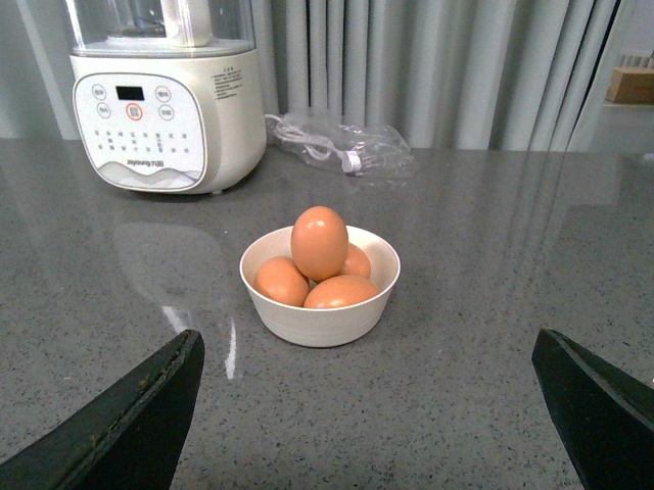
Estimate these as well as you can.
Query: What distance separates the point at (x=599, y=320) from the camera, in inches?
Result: 12.4in, roughly.
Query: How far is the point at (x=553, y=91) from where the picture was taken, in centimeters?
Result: The point at (x=553, y=91) sits about 65.0cm away.
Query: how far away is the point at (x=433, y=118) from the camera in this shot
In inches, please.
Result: It's 27.6in away.
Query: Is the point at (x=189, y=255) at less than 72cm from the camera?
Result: Yes
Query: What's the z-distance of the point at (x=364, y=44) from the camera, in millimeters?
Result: Approximately 631mm.
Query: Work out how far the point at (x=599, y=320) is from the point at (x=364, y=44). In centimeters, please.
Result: roughly 51.5cm
